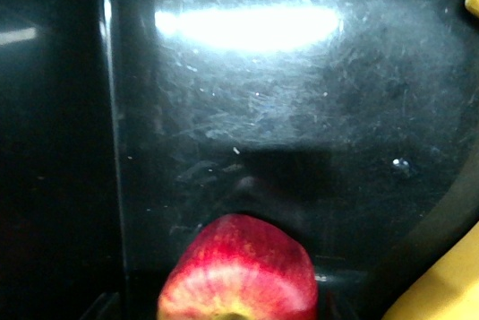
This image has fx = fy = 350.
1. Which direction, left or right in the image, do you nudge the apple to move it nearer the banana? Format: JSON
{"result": "right"}
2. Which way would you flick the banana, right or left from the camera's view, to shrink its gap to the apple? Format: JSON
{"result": "left"}
